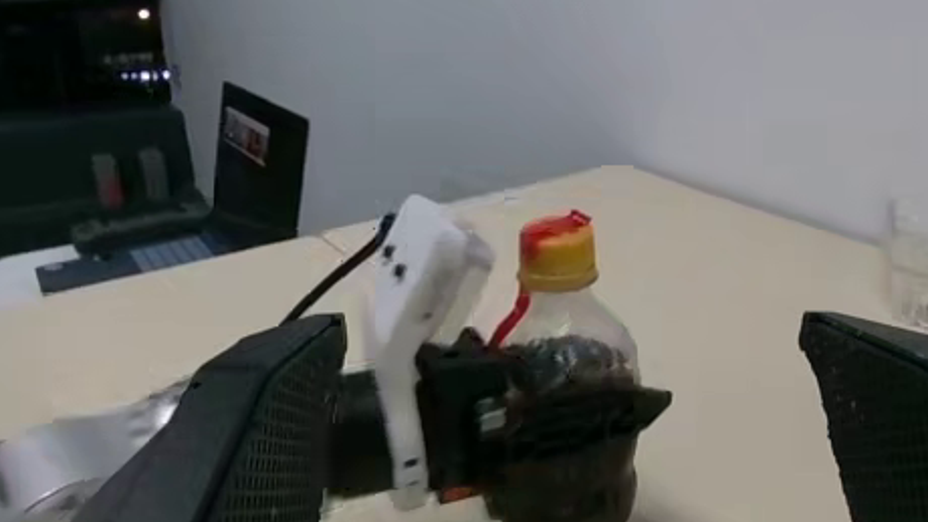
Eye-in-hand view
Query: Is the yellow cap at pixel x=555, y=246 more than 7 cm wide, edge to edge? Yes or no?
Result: no
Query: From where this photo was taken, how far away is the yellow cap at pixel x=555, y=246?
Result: 32.7 cm
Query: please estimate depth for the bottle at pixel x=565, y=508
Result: 32.6 cm
